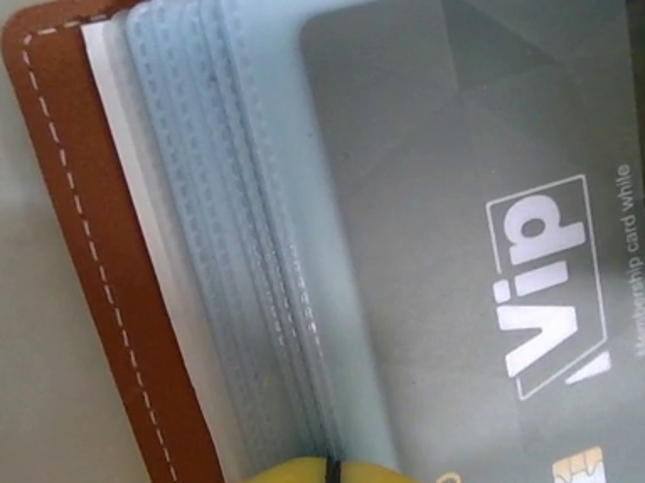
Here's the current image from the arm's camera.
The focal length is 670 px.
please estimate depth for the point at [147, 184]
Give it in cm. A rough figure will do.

About 8 cm.

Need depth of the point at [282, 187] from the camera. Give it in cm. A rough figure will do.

About 8 cm.

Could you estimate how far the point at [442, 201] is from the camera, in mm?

About 85 mm.

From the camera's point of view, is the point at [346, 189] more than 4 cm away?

Yes.

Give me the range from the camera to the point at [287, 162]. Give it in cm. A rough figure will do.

About 8 cm.

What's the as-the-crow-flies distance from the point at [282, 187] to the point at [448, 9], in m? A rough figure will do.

About 0.03 m.

